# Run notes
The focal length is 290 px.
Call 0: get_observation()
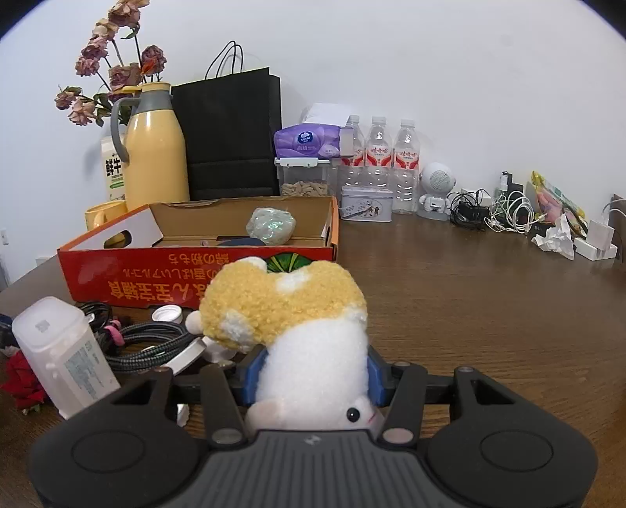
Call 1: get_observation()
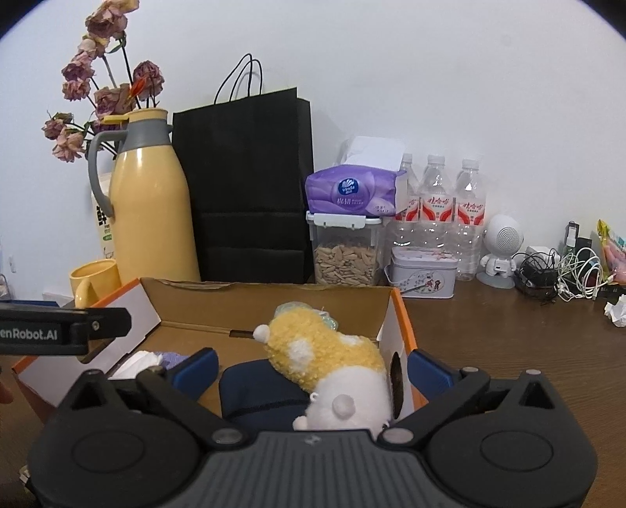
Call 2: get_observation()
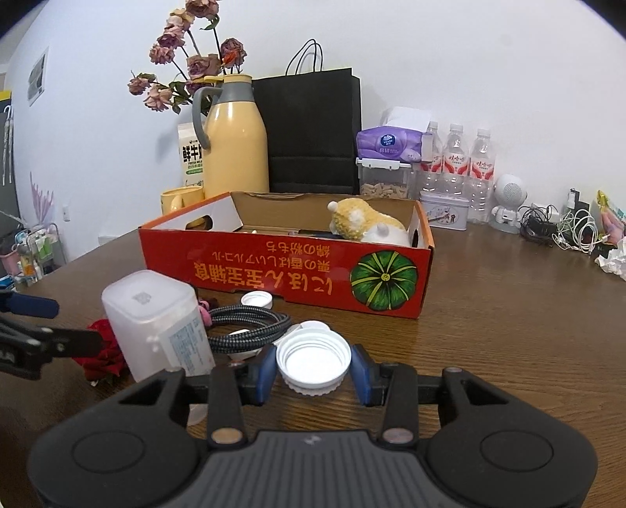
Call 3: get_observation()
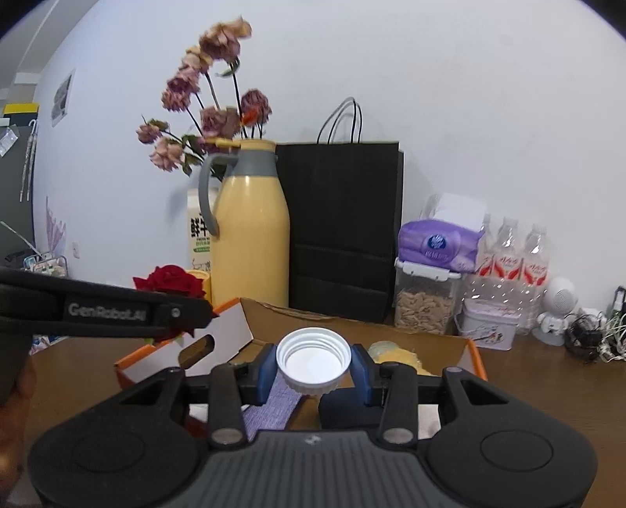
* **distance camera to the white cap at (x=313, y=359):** 13.0 cm
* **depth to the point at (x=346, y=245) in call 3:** 51.8 cm
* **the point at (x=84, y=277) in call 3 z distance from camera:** 120.8 cm
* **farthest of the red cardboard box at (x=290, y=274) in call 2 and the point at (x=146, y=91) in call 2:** the point at (x=146, y=91) in call 2
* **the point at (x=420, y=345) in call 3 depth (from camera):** 33.9 cm
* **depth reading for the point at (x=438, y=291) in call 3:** 44.4 cm
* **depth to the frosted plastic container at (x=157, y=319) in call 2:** 12.4 cm
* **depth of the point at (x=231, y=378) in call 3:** 8.7 cm
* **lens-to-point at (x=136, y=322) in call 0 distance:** 24.8 cm
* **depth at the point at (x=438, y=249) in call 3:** 42.4 cm
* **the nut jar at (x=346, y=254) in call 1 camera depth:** 43.1 cm
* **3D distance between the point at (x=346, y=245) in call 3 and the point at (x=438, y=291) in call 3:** 18.2 cm
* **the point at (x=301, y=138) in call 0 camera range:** 50.5 cm
